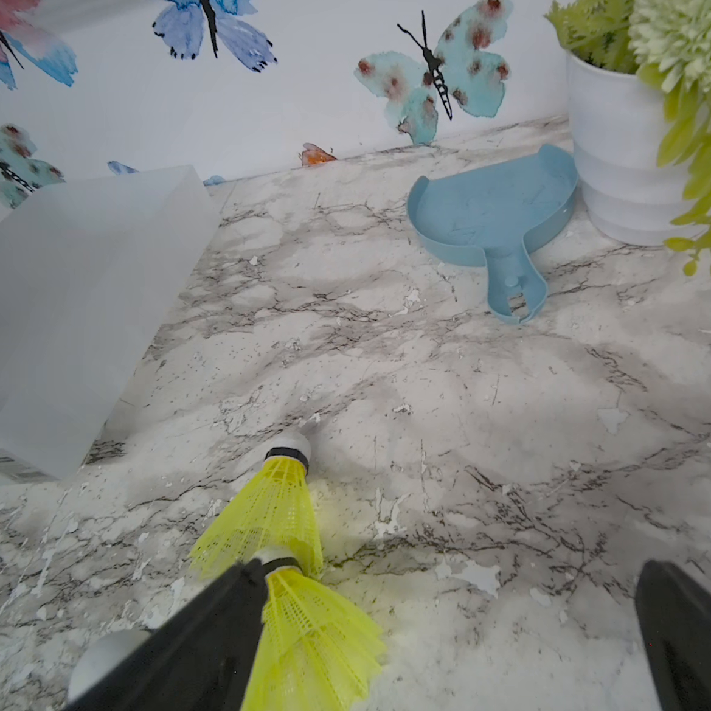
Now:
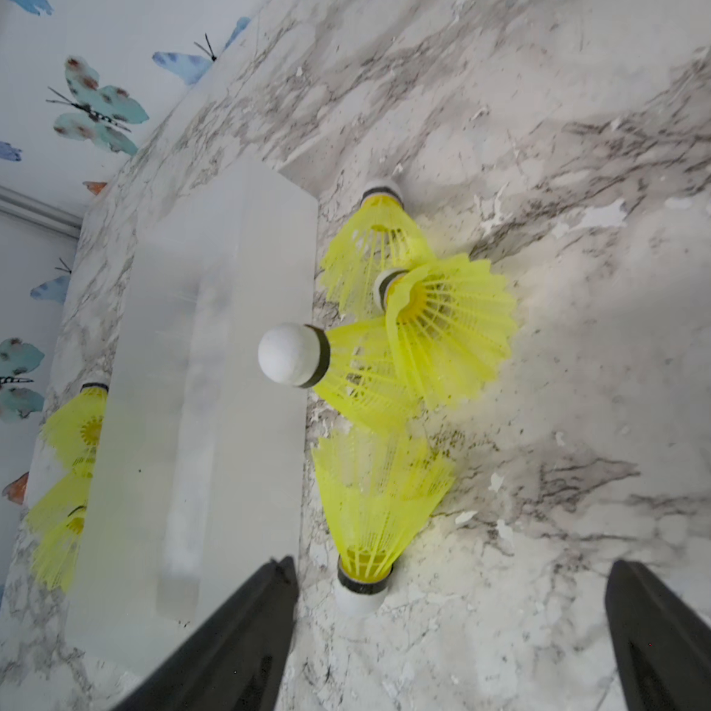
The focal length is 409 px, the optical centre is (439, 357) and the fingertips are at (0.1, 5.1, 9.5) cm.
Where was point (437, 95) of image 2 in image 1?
[370, 367]
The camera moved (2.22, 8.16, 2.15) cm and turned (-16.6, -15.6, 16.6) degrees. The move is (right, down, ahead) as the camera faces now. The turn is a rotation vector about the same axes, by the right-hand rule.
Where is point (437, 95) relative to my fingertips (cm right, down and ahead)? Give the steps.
Match in image 1: (370, 367)
Lens distortion: small, but non-square pixels can throw off triangulation
Depth ≈ 25.7 cm
Right of the camera ≈ -0.2 cm
Down from the camera ≈ -15.4 cm
Offset = (right, down, depth) - fingertips = (-0.2, -15.4, 25.7) - (0.1, 5.1, 9.5) = (-0.3, -20.5, 16.2) cm
If I closed now, would that point be between the fingertips? no
